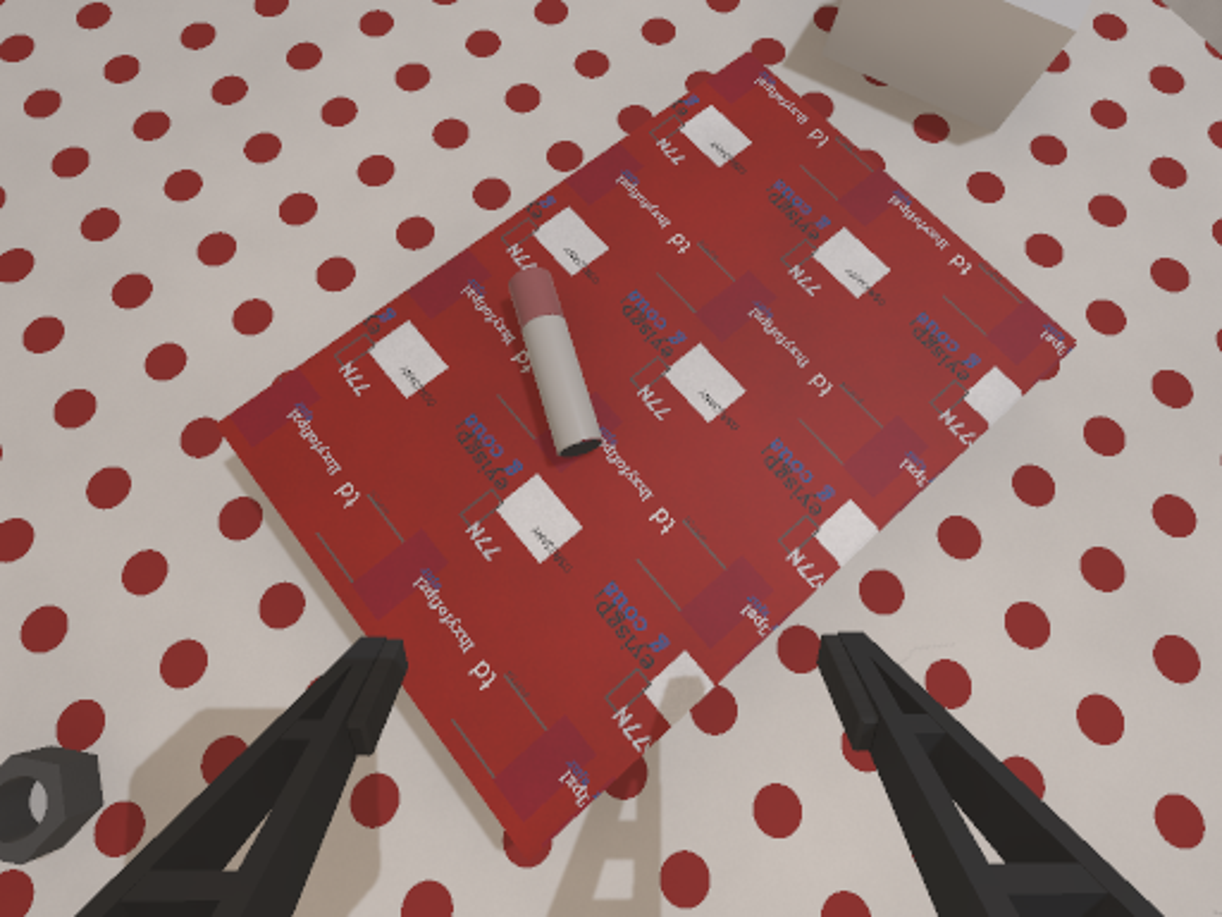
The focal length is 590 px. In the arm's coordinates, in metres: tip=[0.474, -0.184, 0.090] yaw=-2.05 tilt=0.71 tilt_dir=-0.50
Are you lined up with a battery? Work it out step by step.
Battery: at (554, 364)
Where the gripper would land if lowered straight down: (610, 639)
Error right in the image: about -0.012 m
Error up in the image: about 0.058 m
Image right, in the arm's axes = (cos(yaw), sin(yaw)) = (cos(-2.05), sin(-2.05)) = (-0.461, -0.887)
Image up, in the arm's axes = (-sin(yaw), cos(yaw)) = (0.887, -0.461)
Move = error right * image right + error up * image up = -0.012 * (-0.461, -0.887) + 0.058 * (0.887, -0.461) = (0.057, -0.016) m
Target = tip + move = (0.474, -0.184) + (0.057, -0.016) = (0.531, -0.200) m
Distance to move = sqrt(0.057^2 + (-0.016)^2) = 0.059 m
Lined up (within 0.02 m)? 0.059 >= 0.02, so no
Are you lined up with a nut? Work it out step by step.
Nut: at (65, 794)
Where the gripper would land if lowered straight down: (610, 639)
Error right in the image: about -0.117 m
Error up in the image: about -0.031 m
Image right, in the arm's axes = (cos(yaw), sin(yaw)) = (cos(-2.05), sin(-2.05)) = (-0.461, -0.887)
Image up, in the arm's axes = (-sin(yaw), cos(yaw)) = (0.887, -0.461)
Move = error right * image right + error up * image up = -0.117 * (-0.461, -0.887) + (-0.031) * (0.887, -0.461) = (0.026, 0.118) m
Target = tip + move = (0.474, -0.184) + (0.026, 0.118) = (0.500, -0.066) m
Distance to move = sqrt(0.026^2 + 0.118^2) = 0.121 m
Lined up (within 0.02 m)? 0.121 >= 0.02, so no
